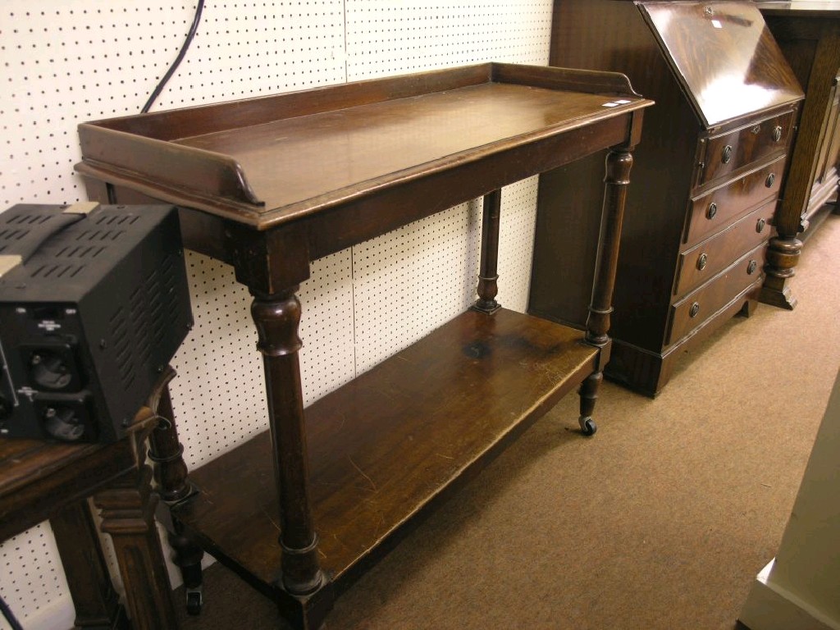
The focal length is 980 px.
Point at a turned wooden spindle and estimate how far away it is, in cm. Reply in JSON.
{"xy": [289, 438], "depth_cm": 155.9}
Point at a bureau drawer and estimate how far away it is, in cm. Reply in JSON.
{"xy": [714, 294], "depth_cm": 266.1}
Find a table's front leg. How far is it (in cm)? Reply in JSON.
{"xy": [604, 275], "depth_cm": 226.7}
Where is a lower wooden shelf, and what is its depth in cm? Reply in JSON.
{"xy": [390, 440], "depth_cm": 200.7}
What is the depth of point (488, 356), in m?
2.309
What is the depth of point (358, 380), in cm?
222.5
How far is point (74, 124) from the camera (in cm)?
163.3
